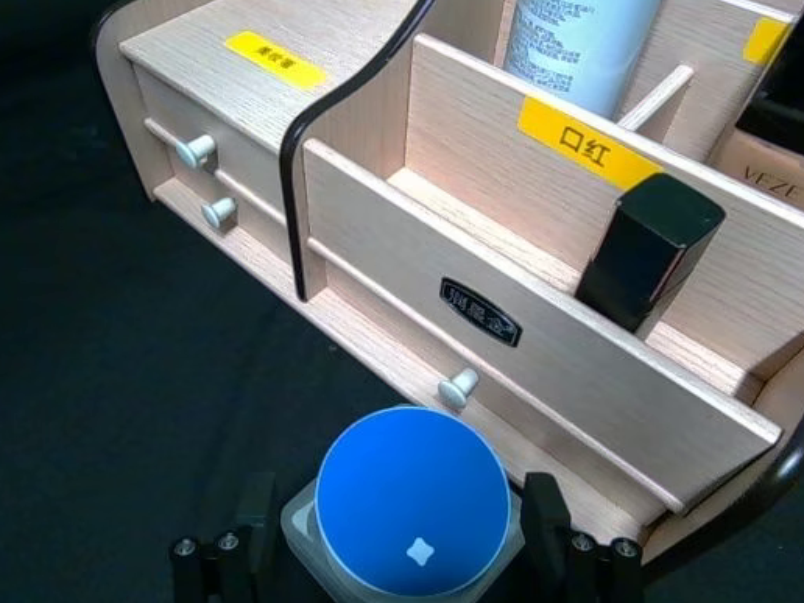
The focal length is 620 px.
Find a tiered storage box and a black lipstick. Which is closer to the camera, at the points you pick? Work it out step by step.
Tiered storage box: at (393, 259), depth ≈ 20.8 cm
Black lipstick: at (644, 250), depth ≈ 14.6 cm
Comparison: 14.6 < 20.8
Closer: black lipstick
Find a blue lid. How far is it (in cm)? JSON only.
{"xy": [412, 502], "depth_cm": 16.7}
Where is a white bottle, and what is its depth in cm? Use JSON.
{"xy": [586, 10], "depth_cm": 18.3}
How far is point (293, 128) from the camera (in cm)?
20.3
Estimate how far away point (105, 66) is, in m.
0.254
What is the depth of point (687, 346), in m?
0.210
